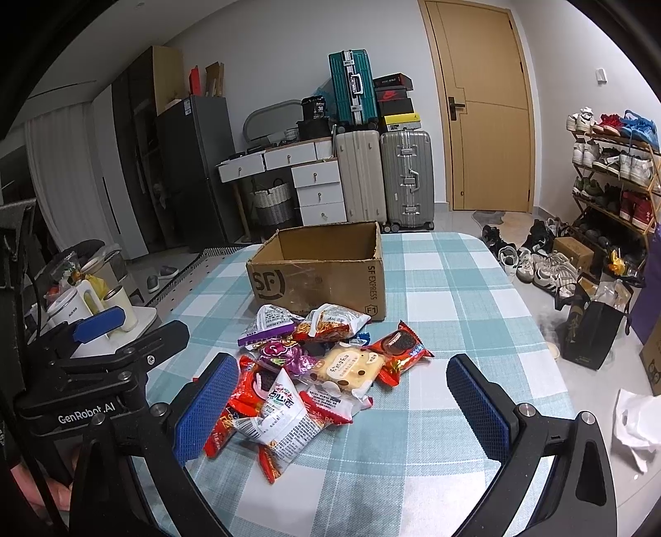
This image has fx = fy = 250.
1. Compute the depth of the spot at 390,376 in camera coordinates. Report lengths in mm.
Approx. 260 mm.
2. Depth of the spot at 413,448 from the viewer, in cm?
Approx. 19.7 cm.
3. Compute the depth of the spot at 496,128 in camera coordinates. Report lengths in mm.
Approx. 1607 mm.
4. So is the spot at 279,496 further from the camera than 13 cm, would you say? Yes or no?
Yes.
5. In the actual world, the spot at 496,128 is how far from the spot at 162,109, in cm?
Approx. 300.0 cm.
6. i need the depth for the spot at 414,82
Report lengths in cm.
Approx. 154.9 cm.
